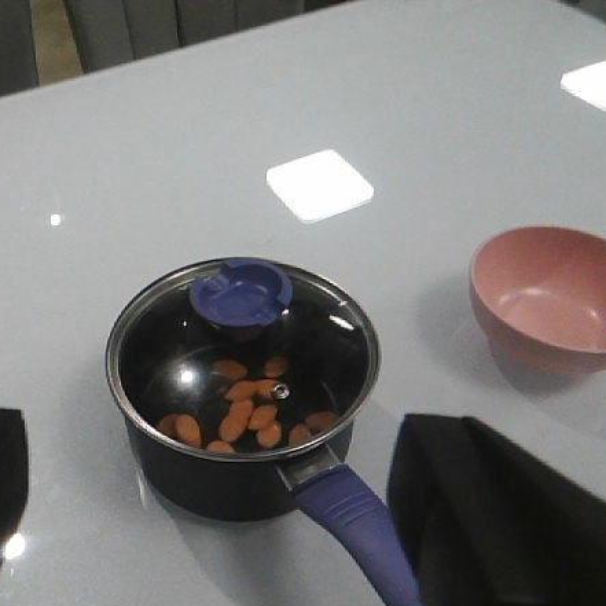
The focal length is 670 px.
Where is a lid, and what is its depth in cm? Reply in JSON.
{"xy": [264, 378], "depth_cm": 50.1}
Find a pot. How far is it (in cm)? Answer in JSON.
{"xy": [260, 408], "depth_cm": 47.9}
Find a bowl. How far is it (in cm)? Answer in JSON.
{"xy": [557, 292], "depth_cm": 53.4}
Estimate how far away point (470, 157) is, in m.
0.71
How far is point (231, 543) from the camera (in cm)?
42.6
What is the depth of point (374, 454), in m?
0.46
